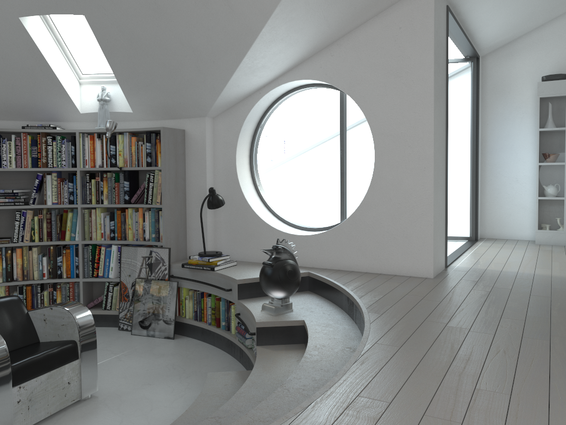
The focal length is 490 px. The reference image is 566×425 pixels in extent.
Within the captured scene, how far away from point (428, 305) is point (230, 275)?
1.76 m

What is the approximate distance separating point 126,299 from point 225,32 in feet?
9.26

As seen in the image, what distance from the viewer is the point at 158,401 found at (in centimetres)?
340

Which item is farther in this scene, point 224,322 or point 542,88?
point 542,88

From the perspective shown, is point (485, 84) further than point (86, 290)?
Yes

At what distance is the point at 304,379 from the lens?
2.48 metres

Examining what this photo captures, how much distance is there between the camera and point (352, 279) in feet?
13.3

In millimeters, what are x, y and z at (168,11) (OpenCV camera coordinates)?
(-897, -1452, 3832)

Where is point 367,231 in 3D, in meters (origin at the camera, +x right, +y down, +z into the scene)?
(0.75, 0.30, 4.36)

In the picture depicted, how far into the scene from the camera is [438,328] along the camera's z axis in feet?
9.02

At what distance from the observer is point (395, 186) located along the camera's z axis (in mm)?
4217

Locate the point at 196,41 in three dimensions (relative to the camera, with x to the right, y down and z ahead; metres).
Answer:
(-0.71, -1.29, 4.05)

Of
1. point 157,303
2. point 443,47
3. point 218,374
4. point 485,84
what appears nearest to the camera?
point 218,374

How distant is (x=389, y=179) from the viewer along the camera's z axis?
13.9 feet

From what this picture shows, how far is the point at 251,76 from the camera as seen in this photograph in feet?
14.7

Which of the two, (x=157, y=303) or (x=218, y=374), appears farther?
(x=157, y=303)

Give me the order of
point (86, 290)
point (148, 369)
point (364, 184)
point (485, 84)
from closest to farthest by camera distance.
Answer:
point (148, 369) < point (86, 290) < point (485, 84) < point (364, 184)

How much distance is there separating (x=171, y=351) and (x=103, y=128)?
7.70ft

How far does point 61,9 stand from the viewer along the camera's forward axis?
4088 millimetres

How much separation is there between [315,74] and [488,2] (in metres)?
1.96

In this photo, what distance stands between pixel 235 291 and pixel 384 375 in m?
2.22

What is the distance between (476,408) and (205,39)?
3303 mm

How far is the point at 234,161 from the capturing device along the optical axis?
16.4 ft
